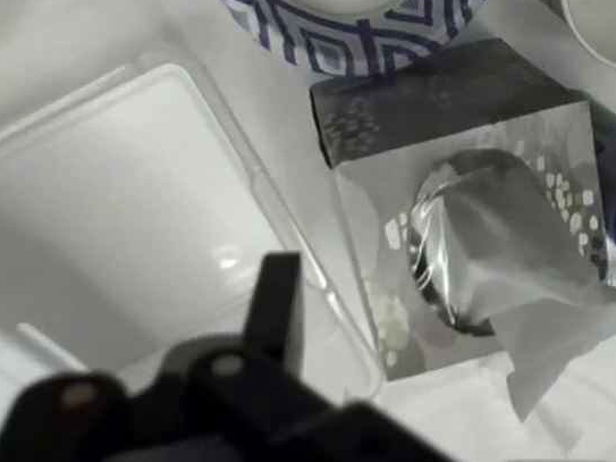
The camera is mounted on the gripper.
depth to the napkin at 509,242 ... 304 mm
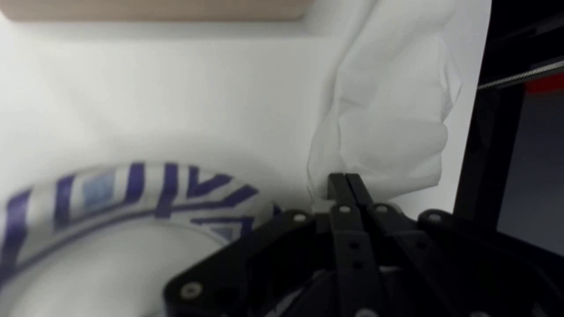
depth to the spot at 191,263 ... 145 mm
